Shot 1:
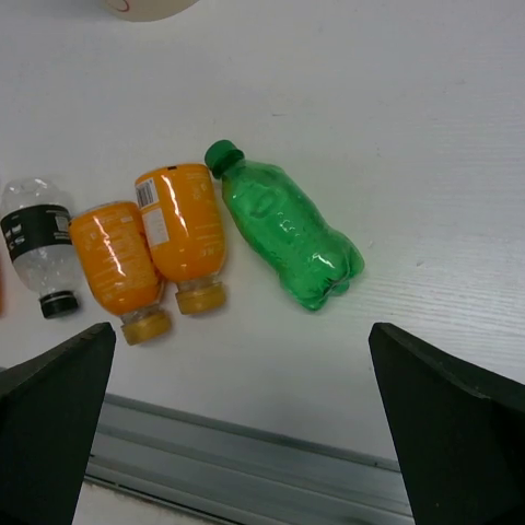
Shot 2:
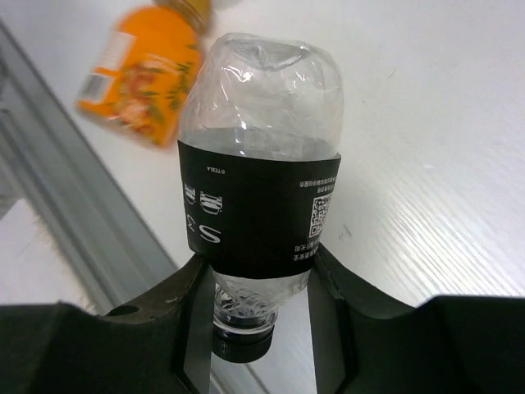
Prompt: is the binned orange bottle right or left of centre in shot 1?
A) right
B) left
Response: B

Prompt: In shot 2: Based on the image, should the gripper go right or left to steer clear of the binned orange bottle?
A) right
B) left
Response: A

